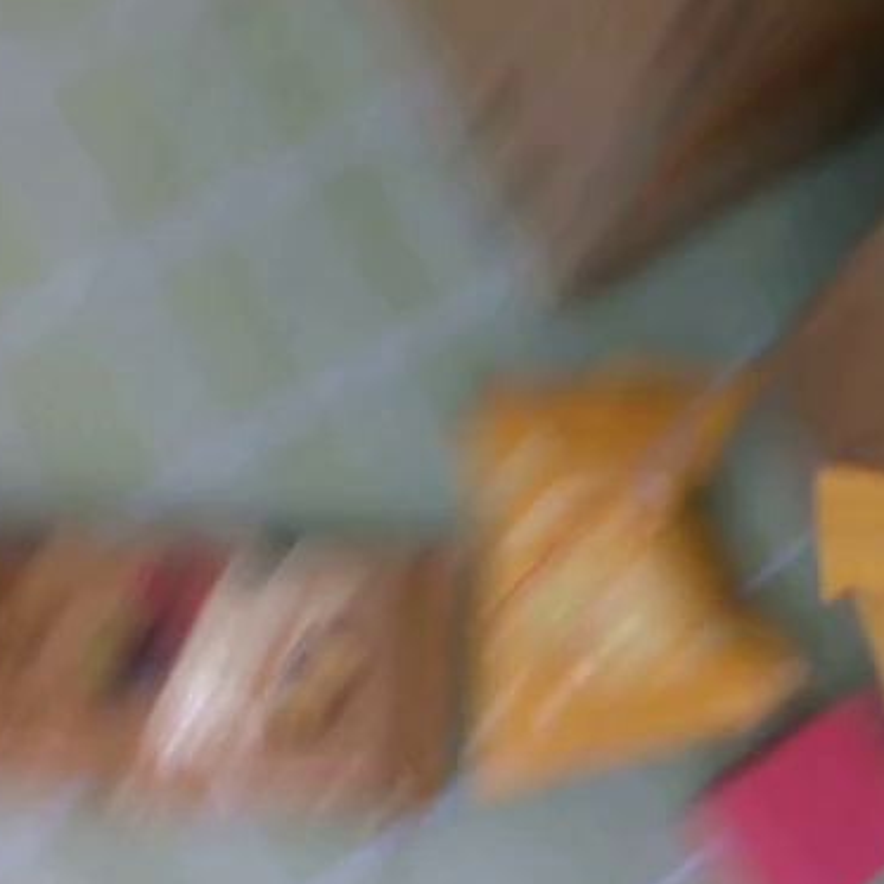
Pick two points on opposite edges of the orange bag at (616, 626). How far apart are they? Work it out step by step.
Actual span ≈ 9.3 cm
Opposite edges: (564, 388), (646, 758)
Span in the image = √((646 − 564)² + (758 − 388)²) = 379 px
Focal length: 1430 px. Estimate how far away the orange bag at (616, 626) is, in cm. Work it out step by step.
Distance = focal length × actual span ÷ span in the image = 1430 × 9.3 ÷ 379 = 35.1 cm
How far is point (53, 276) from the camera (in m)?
0.342
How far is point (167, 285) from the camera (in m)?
0.349
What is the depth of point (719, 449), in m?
0.380
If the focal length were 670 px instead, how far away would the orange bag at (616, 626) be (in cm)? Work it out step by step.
Distance = focal length × actual span ÷ span in the image = 670 × 9.3 ÷ 379 = 16.4 cm
